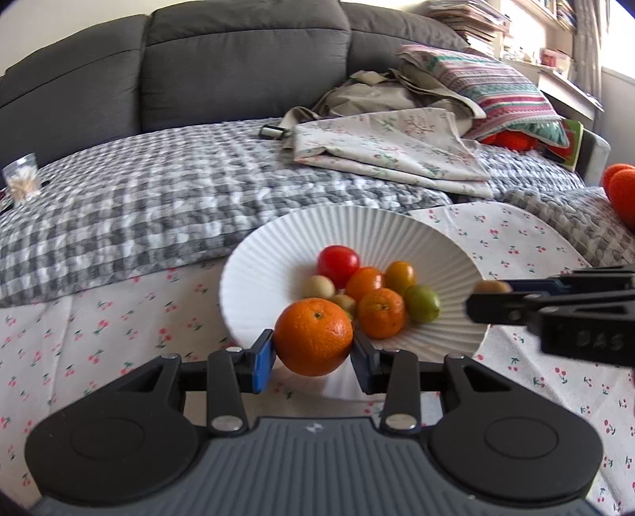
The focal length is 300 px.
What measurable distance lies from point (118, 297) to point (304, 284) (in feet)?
0.64

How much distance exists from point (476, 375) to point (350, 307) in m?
0.14

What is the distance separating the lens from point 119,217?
0.28 m

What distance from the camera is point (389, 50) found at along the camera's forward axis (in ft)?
2.36

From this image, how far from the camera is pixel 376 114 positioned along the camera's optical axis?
0.50m

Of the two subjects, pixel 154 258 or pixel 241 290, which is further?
pixel 154 258

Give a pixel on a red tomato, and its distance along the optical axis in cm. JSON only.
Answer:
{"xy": [338, 261], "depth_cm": 25.4}

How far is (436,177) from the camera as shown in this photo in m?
0.39

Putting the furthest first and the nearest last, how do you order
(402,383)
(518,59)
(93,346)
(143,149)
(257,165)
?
(518,59)
(143,149)
(257,165)
(93,346)
(402,383)

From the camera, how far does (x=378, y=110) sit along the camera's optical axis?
0.54 metres

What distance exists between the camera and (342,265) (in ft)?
0.83

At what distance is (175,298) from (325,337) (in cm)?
18.6

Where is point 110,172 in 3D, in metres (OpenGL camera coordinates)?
(-0.317, 0.147, -0.367)

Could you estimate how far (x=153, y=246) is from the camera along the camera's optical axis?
27.9 centimetres

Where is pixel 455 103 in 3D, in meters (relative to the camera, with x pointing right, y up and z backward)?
(0.288, 0.331, -0.481)

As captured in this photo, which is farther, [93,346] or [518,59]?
[518,59]

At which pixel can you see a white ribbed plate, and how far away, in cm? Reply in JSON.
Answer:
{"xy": [278, 254], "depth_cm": 27.3}

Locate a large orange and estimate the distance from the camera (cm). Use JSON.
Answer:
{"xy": [314, 337], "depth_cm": 12.9}

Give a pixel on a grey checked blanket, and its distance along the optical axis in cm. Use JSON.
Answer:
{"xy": [159, 206], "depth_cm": 29.4}

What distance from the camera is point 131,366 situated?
0.20 metres

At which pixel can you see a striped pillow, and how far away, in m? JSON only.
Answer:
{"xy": [496, 91], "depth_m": 0.476}

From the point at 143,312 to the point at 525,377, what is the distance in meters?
0.35
